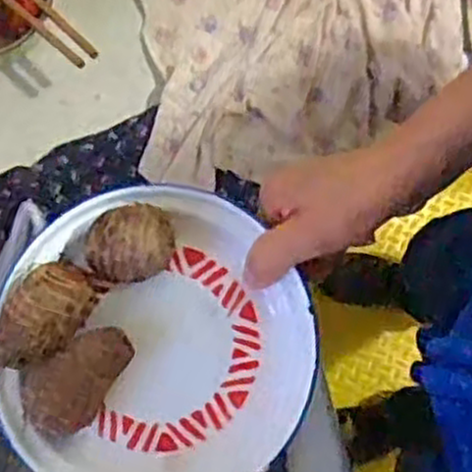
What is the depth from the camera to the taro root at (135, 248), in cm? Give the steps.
Edge pixels: (83, 243), (176, 243)
Actual size across the view ≈ 4.8 cm
Size in pixels = 176 − 83 = 93 px
Focal length ≈ 770 px
Distance from the camera = focal length × actual size / size in pixels = 770 × 4.8 / 93 = 39.7 cm
